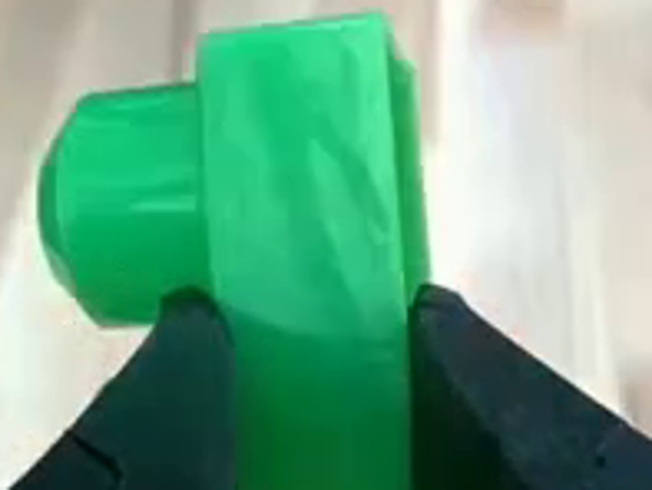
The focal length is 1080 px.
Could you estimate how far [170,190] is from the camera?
4.56 inches

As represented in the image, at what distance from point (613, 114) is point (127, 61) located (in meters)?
0.169

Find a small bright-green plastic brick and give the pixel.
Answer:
(286, 299)

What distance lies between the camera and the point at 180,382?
0.084 metres

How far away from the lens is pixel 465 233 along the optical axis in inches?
12.47

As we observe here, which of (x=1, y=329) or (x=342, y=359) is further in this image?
(x=1, y=329)

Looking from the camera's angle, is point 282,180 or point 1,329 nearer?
point 282,180

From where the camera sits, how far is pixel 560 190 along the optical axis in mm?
322

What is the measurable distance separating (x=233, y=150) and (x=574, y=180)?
0.752 ft

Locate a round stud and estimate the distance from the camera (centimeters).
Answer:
(120, 206), 11.7 centimeters

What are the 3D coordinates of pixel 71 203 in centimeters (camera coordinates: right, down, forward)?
(-2.9, -0.5, 11.9)

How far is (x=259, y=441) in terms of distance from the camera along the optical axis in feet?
0.344

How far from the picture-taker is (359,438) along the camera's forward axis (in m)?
0.104

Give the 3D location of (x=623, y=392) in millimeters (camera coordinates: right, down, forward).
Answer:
(74, 36, 281)

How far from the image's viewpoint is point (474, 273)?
12.14 inches

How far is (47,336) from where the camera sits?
0.315 metres

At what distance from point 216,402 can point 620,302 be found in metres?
0.231
